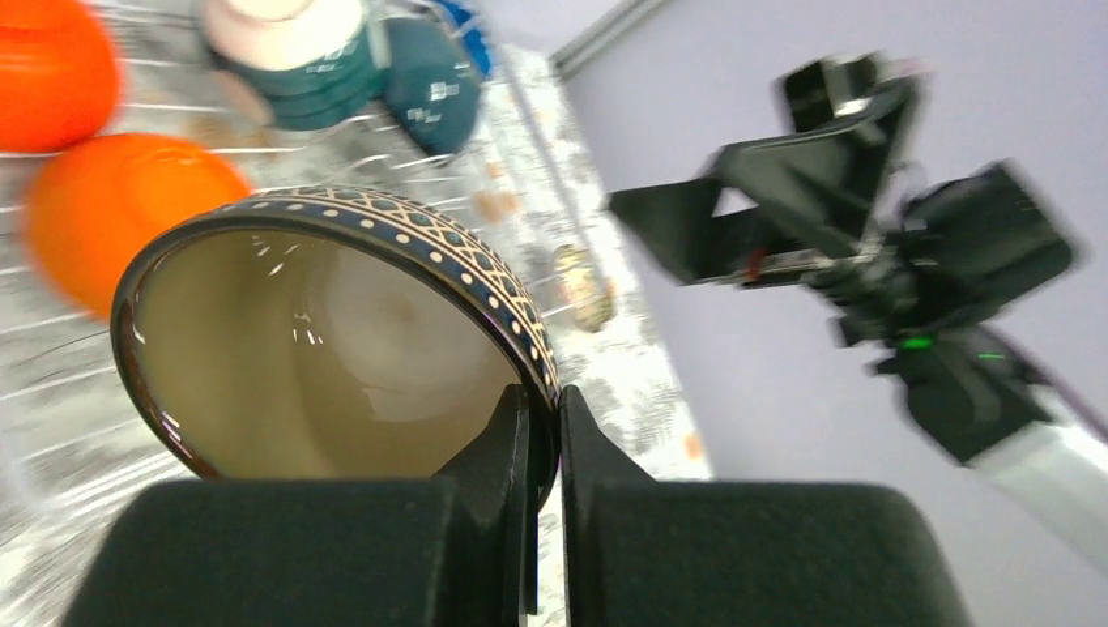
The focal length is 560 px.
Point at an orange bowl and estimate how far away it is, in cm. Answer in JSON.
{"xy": [124, 186], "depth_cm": 26.7}
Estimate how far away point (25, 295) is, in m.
0.287
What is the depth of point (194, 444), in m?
0.149
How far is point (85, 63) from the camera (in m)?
0.282
